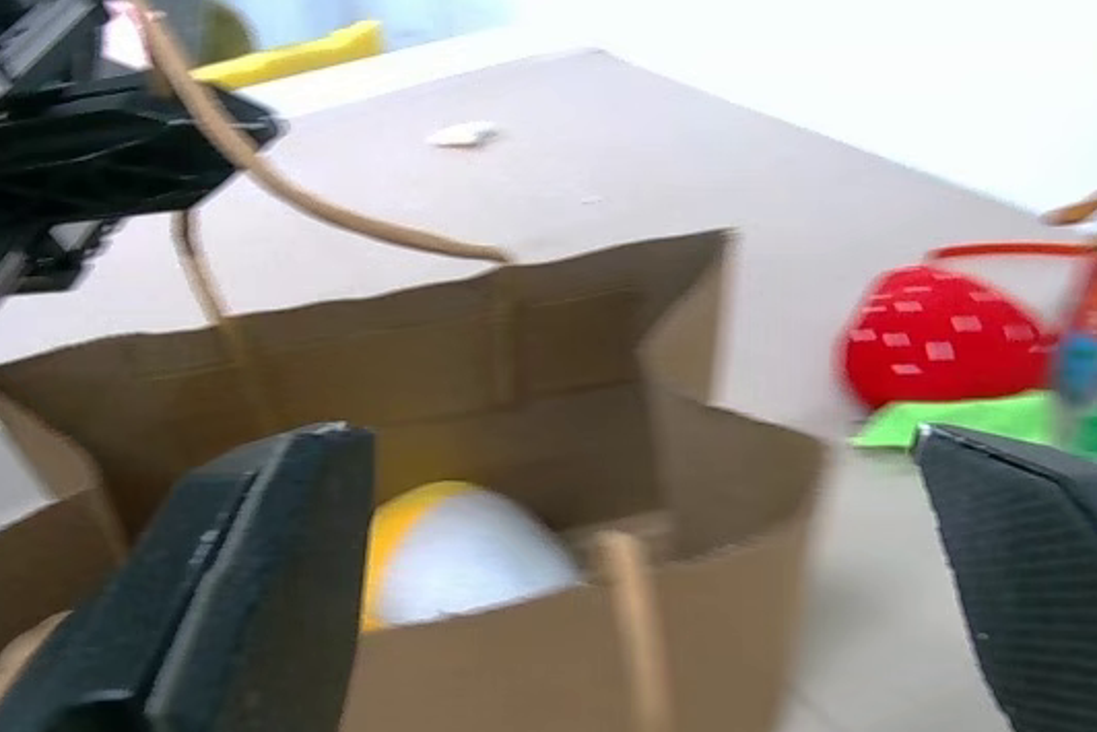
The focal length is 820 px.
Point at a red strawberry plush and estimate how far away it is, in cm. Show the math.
Pixel: (933, 335)
Edge pixels: (842, 343), (1035, 323)
Size in the image = sqrt((1035 - 842)^2 + (343 - 323)^2) = 194 px
True size ≈ 7.9 cm
Distance = focal length * true size / size in the image = 820 * 7.9 / 194 = 33.4 cm
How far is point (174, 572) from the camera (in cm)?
6.2
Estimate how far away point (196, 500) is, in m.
0.071
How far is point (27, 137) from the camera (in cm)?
18.8
